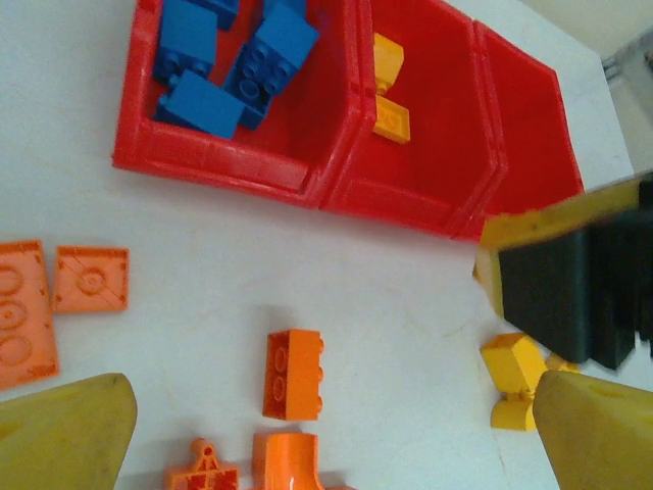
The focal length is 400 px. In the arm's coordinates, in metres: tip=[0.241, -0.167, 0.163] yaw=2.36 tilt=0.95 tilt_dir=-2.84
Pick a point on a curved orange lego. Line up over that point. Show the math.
Curved orange lego: pixel (284, 456)
Going straight down, the gripper lands at: (180, 394)
Error right in the picture ≈ 0.056 m
Error up in the picture ≈ -0.033 m
Picture right, in the arm's axes = (cos(yaw), sin(yaw)) = (cos(2.36), sin(2.36)) = (-0.710, 0.704)
Picture up, in the arm's axes = (-sin(yaw), cos(yaw)) = (-0.704, -0.710)
Move = error right · picture right + error up · picture up = 0.056 · (-0.710, 0.704) + (-0.033) · (-0.704, -0.710) = (-0.017, 0.063) m
New position = tip + move = (0.241, -0.167) + (-0.017, 0.063) = (0.224, -0.104) m
Length of the move = √((-0.017)² + 0.063²) = 0.065 m
Lined up already (within 0.02 m)? 0.065 ≥ 0.02, so no
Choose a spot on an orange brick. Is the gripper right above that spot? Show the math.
Orange brick: pixel (28, 346)
Going straight down, the gripper lands at: (180, 394)
Error right in the picture ≈ -0.071 m
Error up in the picture ≈ 0.020 m
Picture right, in the arm's axes = (cos(yaw), sin(yaw)) = (cos(2.36), sin(2.36)) = (-0.710, 0.704)
Picture up, in the arm's axes = (-sin(yaw), cos(yaw)) = (-0.704, -0.710)
Move = error right · picture right + error up · picture up = -0.071 · (-0.710, 0.704) + 0.020 · (-0.704, -0.710) = (0.036, -0.064) m
New position = tip + move = (0.241, -0.167) + (0.036, -0.064) = (0.277, -0.231) m
Length of the move = √(0.036² + (-0.064)²) = 0.073 m
Lined up (within 0.02 m)? 0.073 ≥ 0.02, so no
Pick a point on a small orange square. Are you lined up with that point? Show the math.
Small orange square: pixel (92, 276)
Going straight down, the gripper lands at: (180, 394)
Error right in the picture ≈ -0.051 m
Error up in the picture ≈ 0.055 m
Picture right, in the arm's axes = (cos(yaw), sin(yaw)) = (cos(2.36), sin(2.36)) = (-0.710, 0.704)
Picture up, in the arm's axes = (-sin(yaw), cos(yaw)) = (-0.704, -0.710)
Move = error right · picture right + error up · picture up = -0.051 · (-0.710, 0.704) + 0.055 · (-0.704, -0.710) = (-0.003, -0.075) m
New position = tip + move = (0.241, -0.167) + (-0.003, -0.075) = (0.238, -0.242) m
Length of the move = √((-0.003)² + (-0.075)²) = 0.075 m
Lined up (within 0.02 m)? 0.075 ≥ 0.02, so no
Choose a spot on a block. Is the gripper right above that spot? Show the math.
Block: pixel (196, 104)
Going straight down, the gripper lands at: (180, 394)
Error right in the picture ≈ -0.018 m, ignoring height (the point only appears right of the landing spot because of the viewpoint)
Error up in the picture ≈ 0.153 m
Picture right, in the arm's axes = (cos(yaw), sin(yaw)) = (cos(2.36), sin(2.36)) = (-0.710, 0.704)
Picture up, in the arm's axes = (-sin(yaw), cos(yaw)) = (-0.704, -0.710)
Move = error right · picture right + error up · picture up = -0.018 · (-0.710, 0.704) + 0.153 · (-0.704, -0.710) = (-0.095, -0.121) m
New position = tip + move = (0.241, -0.167) + (-0.095, -0.121) = (0.146, -0.288) m
Length of the move = √((-0.095)² + (-0.121)²) = 0.154 m
Lined up (within 0.02 m)? 0.154 ≥ 0.02, so no
